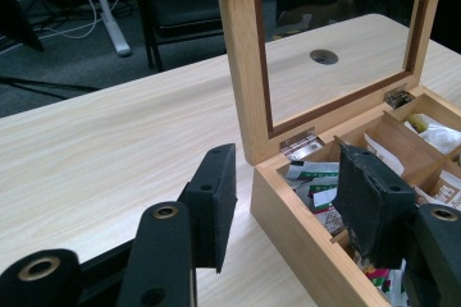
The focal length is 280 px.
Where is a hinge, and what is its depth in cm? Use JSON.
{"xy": [304, 143], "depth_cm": 23.9}
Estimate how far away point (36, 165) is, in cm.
28.9
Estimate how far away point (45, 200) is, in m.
0.264
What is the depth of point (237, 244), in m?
0.253
